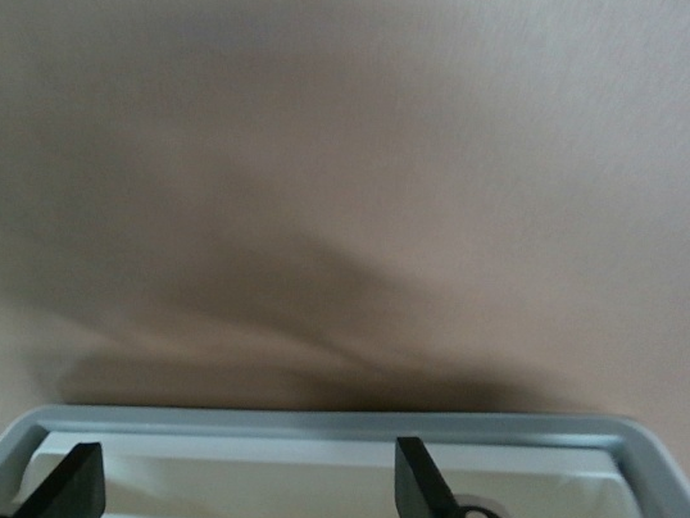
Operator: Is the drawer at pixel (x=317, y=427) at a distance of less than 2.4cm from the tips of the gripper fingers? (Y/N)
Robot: N
